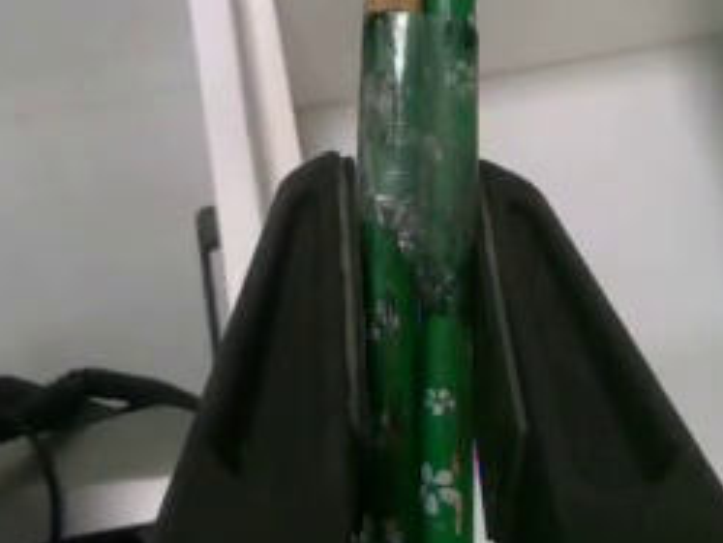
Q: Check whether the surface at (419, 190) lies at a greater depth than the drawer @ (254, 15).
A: No.
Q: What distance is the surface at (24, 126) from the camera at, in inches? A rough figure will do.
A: 41 inches.
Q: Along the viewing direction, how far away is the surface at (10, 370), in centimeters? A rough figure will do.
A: 94 centimeters.
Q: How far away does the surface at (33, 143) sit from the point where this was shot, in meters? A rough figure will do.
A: 1.03 meters.
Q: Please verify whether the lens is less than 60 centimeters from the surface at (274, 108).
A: Yes.
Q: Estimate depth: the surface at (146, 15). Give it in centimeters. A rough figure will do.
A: 107 centimeters.
